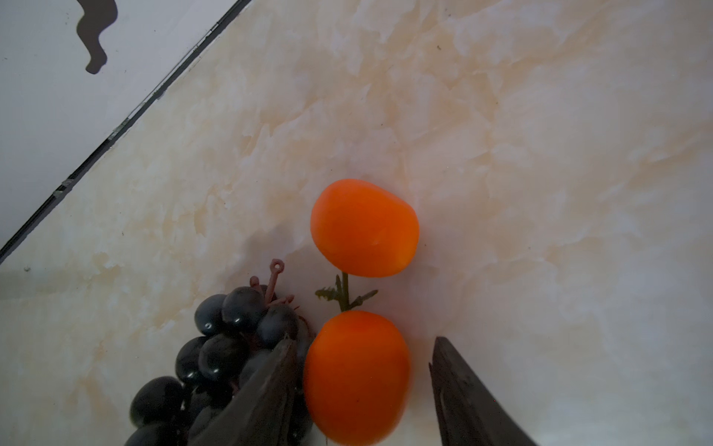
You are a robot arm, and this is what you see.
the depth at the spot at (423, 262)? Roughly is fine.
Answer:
11 centimetres
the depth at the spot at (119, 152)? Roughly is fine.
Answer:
22 centimetres
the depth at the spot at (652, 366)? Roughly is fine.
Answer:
8 centimetres
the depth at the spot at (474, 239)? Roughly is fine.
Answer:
10 centimetres
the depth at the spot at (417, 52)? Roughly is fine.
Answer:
12 centimetres
